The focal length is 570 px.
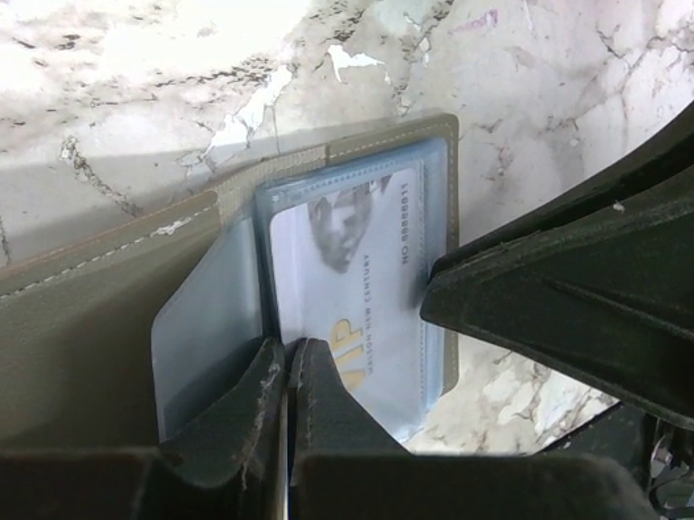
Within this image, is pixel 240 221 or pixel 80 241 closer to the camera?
pixel 80 241

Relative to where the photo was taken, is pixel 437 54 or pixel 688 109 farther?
pixel 437 54

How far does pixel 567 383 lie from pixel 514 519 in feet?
0.933

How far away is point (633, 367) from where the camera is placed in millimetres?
155

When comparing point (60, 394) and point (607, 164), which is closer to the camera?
point (60, 394)

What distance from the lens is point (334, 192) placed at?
15.5 cm

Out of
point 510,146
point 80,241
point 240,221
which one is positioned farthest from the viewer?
point 510,146

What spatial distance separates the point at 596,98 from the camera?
0.255m

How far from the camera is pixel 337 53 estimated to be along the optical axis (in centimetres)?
16.0

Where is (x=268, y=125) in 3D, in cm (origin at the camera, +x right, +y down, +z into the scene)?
(-2.1, -3.5, 15.0)

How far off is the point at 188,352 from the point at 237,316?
1.6cm

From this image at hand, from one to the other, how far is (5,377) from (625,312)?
146mm

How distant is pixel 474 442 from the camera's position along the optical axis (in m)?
0.246

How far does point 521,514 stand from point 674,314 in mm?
136

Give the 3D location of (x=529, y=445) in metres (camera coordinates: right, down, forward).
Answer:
(0.088, 0.090, 0.279)

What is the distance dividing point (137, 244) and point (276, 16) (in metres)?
0.067

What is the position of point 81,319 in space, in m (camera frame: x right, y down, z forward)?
(-0.058, 0.013, 0.122)

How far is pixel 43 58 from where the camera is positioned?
11.3 cm

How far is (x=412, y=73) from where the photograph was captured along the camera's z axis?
0.592 feet

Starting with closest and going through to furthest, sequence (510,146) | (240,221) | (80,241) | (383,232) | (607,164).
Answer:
(80,241), (240,221), (383,232), (510,146), (607,164)

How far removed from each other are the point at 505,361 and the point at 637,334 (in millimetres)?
100

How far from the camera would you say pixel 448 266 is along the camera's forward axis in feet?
0.589

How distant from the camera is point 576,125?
24.9 cm
